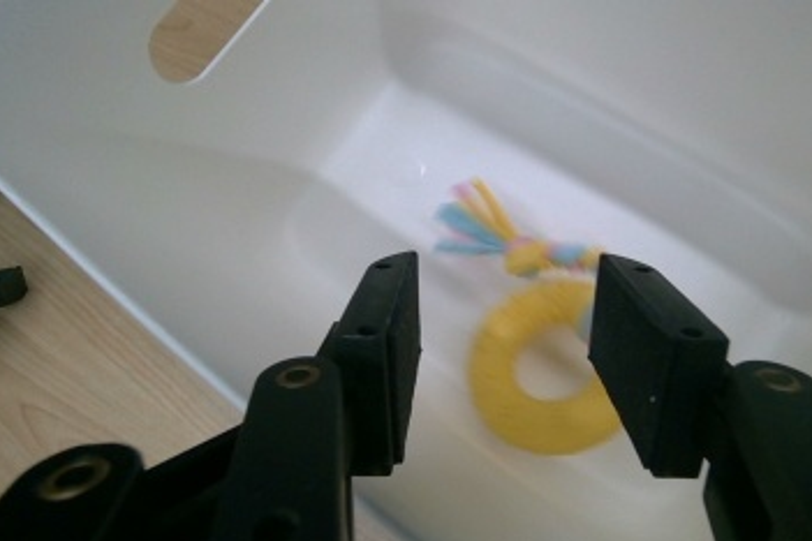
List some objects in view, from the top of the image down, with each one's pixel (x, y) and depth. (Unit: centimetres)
1. black plastic part: [375, 343], 9.1 cm
2. black plastic part: [658, 359], 9.4 cm
3. colorful rope toy: [579, 421], 20.7 cm
4. yellow ring toy: [579, 421], 20.7 cm

